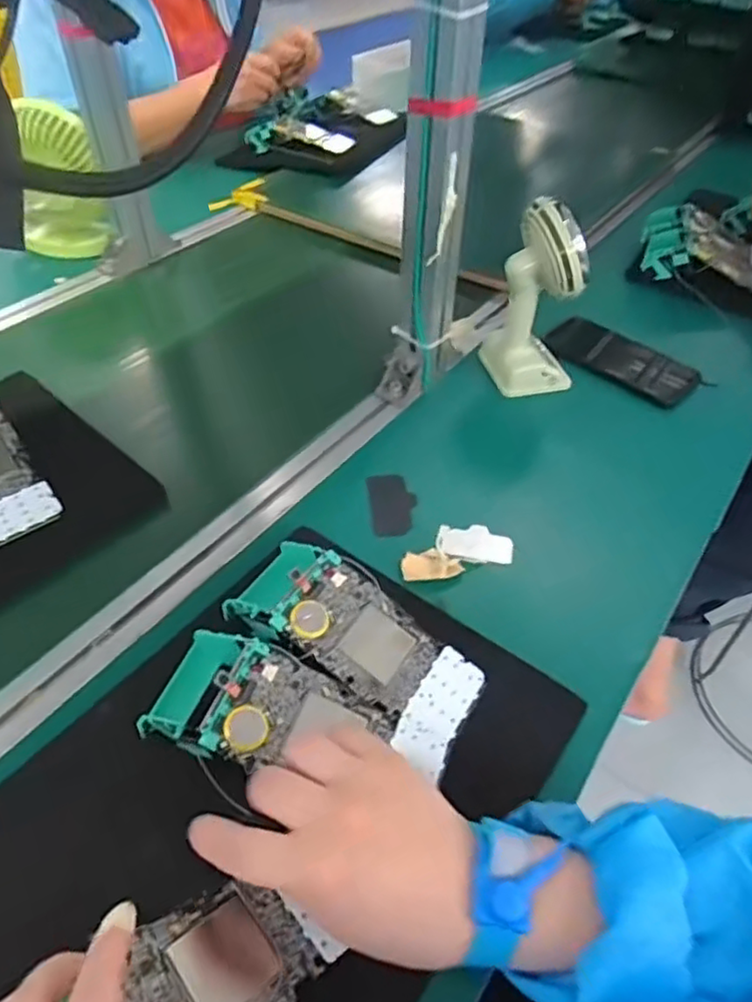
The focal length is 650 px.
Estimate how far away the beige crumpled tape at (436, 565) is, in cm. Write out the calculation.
Edge pixels: (400, 569), (463, 565)
True size ~ 5.0 cm
Size in pixels = sqrt((463 - 400)**2 + (569 - 565)**2) = 63 px
Depth = focal length * true size / size in pixels = 650 * 5.0 / 63 = 51.6 cm
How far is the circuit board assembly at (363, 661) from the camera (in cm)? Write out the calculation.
Edge pixels: (263, 570), (463, 724)
True size ~ 17.0 cm
Size in pixels = sqrt((463 - 263)**2 + (724 - 570)**2) = 252 px
Depth = focal length * true size / size in pixels = 650 * 17.0 / 252 = 43.8 cm
